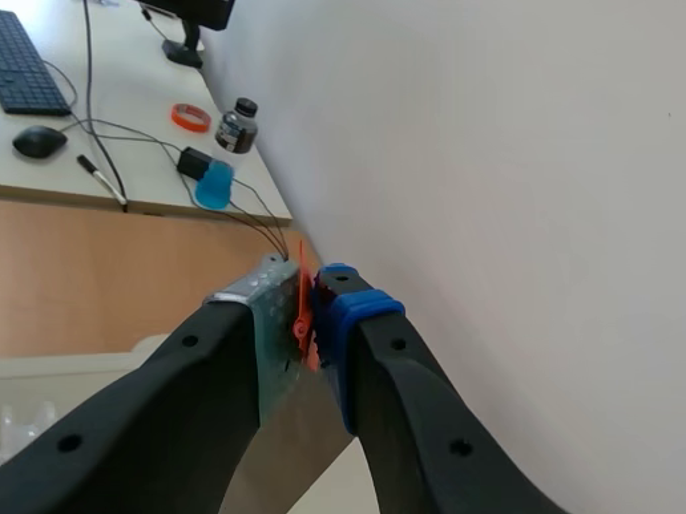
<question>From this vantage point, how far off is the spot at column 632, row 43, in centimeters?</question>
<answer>57.8</answer>
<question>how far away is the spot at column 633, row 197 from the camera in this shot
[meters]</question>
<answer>0.575</answer>
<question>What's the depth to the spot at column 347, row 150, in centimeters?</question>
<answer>101.4</answer>
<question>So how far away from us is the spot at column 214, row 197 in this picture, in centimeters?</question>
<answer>102.2</answer>
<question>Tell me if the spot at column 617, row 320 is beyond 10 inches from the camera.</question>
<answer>yes</answer>
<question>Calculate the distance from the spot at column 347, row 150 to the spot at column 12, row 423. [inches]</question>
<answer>30.0</answer>
